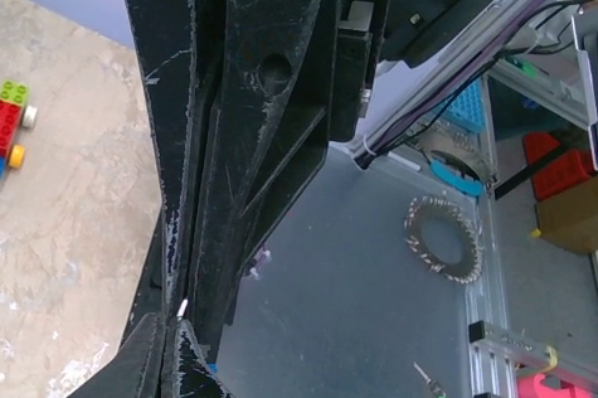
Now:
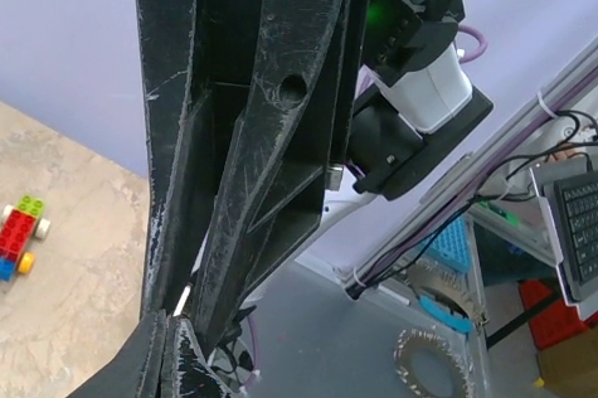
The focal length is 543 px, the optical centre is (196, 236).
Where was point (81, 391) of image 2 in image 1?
on the gripper
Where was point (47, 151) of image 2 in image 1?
[23, 26]
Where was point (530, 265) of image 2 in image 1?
[542, 117]
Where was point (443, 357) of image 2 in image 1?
[453, 222]
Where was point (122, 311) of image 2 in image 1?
[124, 200]
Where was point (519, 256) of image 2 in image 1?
[532, 109]
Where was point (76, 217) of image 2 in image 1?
[64, 100]
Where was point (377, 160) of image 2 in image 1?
[400, 21]
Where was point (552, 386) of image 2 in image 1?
[548, 235]
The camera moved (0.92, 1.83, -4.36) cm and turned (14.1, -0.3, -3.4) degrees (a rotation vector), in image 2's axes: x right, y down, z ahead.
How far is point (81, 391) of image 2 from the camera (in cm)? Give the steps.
In image 1: it moves with the camera, so can't triangulate
Estimated depth ≈ 9.2 cm
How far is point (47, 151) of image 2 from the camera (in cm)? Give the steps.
In image 1: (23, 26)
Lens distortion: small
With the camera's turn undone = (23, 26) rotated by (-14.1, 0.3, 3.4) degrees = (45, 160)
Parallax in y = 160 − 151 = 9 px, too small to triangulate
Estimated depth ≈ 86.0 cm
